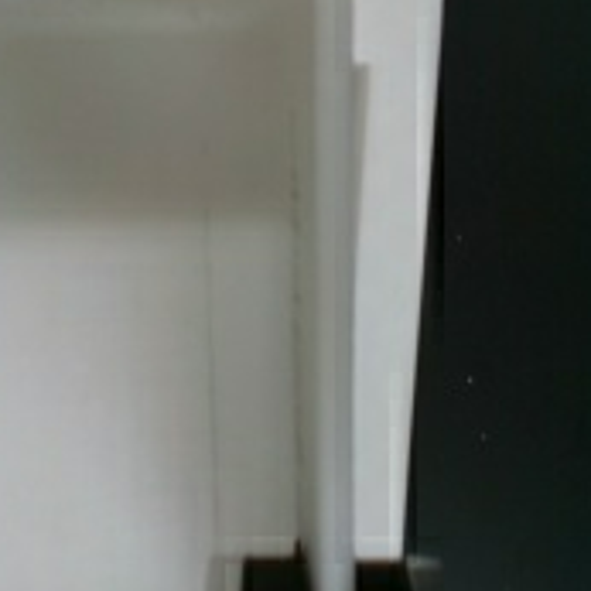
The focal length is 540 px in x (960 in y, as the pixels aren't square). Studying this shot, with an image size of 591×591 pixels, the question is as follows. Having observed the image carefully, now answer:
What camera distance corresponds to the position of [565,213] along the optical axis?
7.77 inches

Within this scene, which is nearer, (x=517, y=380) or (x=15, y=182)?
(x=15, y=182)

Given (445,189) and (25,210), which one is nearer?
(25,210)

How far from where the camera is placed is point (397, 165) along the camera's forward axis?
0.517ft

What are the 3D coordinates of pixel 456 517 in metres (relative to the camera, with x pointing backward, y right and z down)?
(-0.202, 0.060, 0.047)

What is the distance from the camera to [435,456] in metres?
0.199

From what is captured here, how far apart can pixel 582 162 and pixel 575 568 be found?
3.47 inches

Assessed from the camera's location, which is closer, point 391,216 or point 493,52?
point 391,216

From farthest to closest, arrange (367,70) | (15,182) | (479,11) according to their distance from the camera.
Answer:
(479,11) > (367,70) > (15,182)

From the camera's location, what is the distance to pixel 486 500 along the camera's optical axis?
0.203m

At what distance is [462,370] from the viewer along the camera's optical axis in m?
0.197

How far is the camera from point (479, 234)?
19.3 cm

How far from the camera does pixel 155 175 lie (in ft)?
0.423

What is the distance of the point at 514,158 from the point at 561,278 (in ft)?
0.104

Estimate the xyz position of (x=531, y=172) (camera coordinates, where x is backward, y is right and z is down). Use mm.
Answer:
(-194, 83, -24)

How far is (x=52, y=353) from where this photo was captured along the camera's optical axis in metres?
0.132

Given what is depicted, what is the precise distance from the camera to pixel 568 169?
0.196 m

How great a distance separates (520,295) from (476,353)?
0.020m

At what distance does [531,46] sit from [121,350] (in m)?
0.148

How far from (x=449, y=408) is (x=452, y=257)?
31mm

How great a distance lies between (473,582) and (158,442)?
0.425 ft

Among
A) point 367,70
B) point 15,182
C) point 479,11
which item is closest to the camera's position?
point 15,182

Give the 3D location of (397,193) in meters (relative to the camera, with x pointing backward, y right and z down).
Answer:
(-0.158, 0.030, -0.017)
